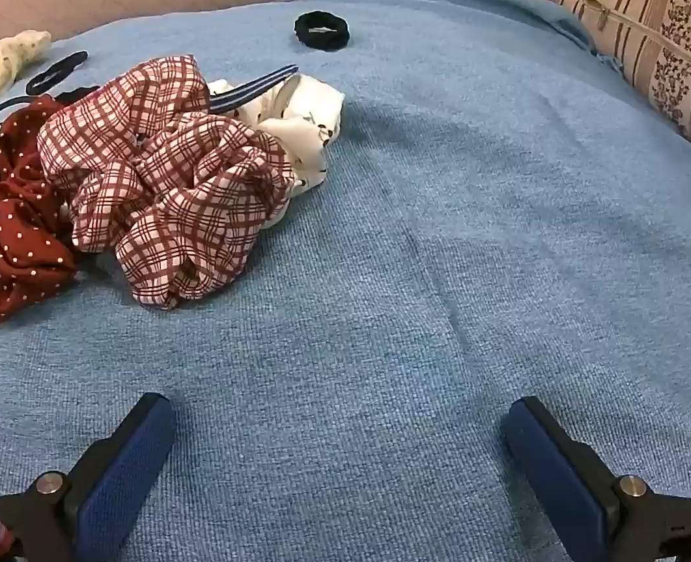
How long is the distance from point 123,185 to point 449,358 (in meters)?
0.116

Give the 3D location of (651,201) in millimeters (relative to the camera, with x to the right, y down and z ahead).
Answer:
(174, -45, 176)

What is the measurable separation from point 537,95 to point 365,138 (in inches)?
5.68

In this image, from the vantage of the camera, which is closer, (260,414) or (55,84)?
(260,414)

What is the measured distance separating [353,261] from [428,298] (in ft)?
0.094

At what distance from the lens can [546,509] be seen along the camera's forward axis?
0.075 metres

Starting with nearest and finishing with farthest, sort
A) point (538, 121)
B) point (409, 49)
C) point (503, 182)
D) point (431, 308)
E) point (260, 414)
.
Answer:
point (260, 414) < point (431, 308) < point (503, 182) < point (538, 121) < point (409, 49)

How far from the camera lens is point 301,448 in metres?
0.099

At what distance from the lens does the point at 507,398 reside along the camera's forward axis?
110mm

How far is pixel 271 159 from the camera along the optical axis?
12.4 cm

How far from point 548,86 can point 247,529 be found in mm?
311

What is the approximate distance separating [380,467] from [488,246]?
0.091 metres

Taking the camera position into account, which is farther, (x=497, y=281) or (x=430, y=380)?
(x=497, y=281)

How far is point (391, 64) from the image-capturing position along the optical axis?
0.233 m

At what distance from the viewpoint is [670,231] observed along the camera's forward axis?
0.162m

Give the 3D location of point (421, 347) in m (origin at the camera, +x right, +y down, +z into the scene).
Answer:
(0.023, 0.020, 0.120)

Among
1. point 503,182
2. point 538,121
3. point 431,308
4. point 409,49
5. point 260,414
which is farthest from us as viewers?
point 409,49

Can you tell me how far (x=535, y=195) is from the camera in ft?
0.534

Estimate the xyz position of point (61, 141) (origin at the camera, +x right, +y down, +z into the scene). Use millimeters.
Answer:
(-97, -48, 106)

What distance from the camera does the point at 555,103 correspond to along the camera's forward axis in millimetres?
224

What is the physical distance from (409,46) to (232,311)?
9.72 inches

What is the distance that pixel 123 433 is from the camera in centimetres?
7.9

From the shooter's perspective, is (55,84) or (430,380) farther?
(55,84)
